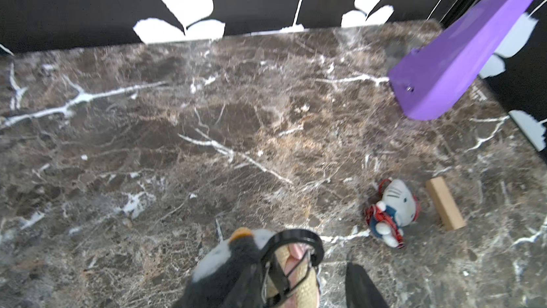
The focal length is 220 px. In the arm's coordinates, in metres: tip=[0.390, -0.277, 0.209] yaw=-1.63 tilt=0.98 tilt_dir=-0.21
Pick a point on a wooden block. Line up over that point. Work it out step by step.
Wooden block: pixel (446, 207)
Where the gripper would land: (304, 273)
Gap right in the picture ≈ 0.264 m
Gap up in the picture ≈ 0.086 m
Picture right, in the arm's axes = (cos(yaw), sin(yaw)) = (cos(-1.63), sin(-1.63)) = (-0.059, -0.998)
Picture up, in the arm's axes = (-sin(yaw), cos(yaw)) = (0.998, -0.059)
Move = gap right × picture right + gap up × picture up = 0.264 × (-0.059, -0.998) + 0.086 × (0.998, -0.059) = (0.070, -0.269) m
Target = tip + move = (0.390, -0.277) + (0.070, -0.269) = (0.460, -0.546) m
Length of the move = √(0.070² + (-0.269)²) = 0.278 m
Lined up before the move (within 0.02 m)? 0.278 ≥ 0.02, so no
